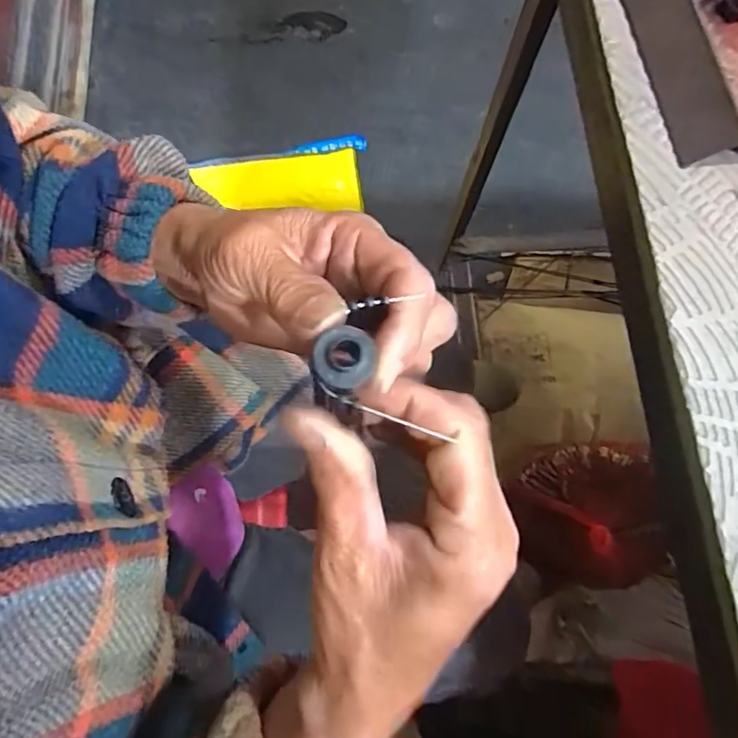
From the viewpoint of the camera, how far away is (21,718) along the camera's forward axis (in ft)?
0.658

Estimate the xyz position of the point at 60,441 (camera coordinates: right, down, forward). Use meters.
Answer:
(-0.131, 0.030, 0.228)

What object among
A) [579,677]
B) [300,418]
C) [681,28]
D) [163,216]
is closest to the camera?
[300,418]

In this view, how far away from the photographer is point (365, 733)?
0.177 meters

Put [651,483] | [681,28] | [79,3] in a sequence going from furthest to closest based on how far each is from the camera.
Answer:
1. [79,3]
2. [651,483]
3. [681,28]

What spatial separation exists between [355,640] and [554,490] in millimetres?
836

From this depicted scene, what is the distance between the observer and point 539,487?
0.933 meters

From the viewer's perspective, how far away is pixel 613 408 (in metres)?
0.943

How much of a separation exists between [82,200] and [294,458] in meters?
0.320

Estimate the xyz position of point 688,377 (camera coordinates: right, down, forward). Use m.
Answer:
(0.175, 0.004, 0.292)

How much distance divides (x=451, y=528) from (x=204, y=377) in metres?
0.296

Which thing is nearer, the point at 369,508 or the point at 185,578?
the point at 369,508

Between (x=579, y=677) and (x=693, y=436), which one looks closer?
(x=693, y=436)

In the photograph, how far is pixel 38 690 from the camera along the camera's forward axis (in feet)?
0.692

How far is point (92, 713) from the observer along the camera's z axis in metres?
0.232

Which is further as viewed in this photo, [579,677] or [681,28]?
[579,677]

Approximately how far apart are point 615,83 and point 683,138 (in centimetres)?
5.8

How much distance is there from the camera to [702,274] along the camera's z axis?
305mm

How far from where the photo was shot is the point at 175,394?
40.0cm

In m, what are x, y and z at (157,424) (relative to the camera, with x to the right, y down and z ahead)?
(-0.119, 0.030, 0.301)

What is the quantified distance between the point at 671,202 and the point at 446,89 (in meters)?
1.230

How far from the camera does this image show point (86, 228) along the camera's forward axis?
9.93 inches

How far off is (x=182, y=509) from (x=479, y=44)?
139.3cm
